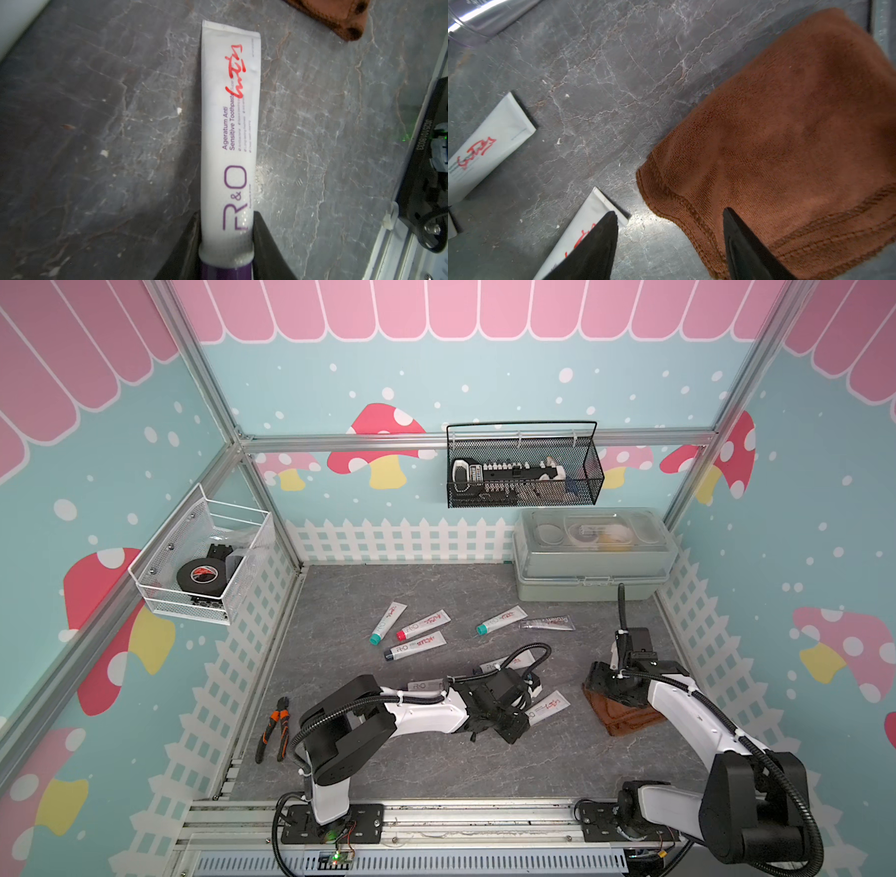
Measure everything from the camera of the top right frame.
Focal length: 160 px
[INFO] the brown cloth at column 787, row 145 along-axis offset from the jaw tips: 4.0 centimetres
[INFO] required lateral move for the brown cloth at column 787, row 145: Right
